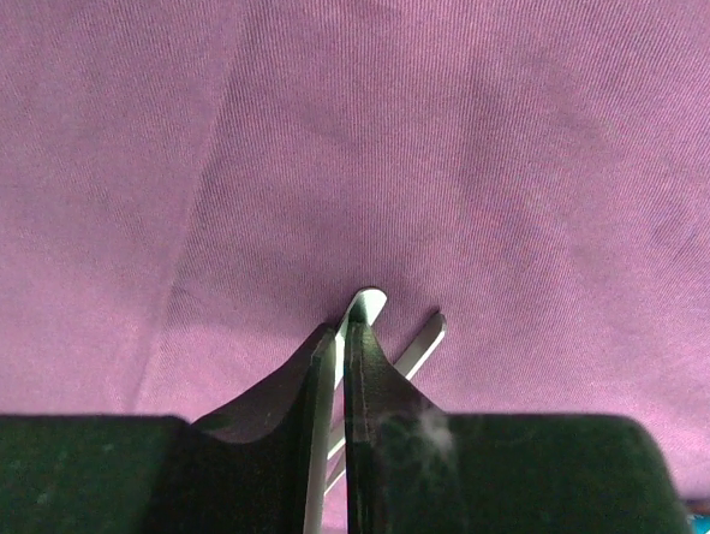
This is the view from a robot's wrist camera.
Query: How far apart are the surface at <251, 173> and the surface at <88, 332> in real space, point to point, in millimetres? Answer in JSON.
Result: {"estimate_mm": 83}
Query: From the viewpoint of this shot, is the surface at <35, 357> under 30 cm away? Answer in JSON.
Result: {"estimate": true}
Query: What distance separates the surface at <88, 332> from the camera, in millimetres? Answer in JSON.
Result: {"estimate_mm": 153}
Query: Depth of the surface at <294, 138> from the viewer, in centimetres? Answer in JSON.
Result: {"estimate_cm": 11.3}
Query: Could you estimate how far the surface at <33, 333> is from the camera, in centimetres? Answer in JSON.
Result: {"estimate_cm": 15.4}
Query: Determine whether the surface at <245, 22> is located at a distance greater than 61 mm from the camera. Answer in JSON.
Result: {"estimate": true}
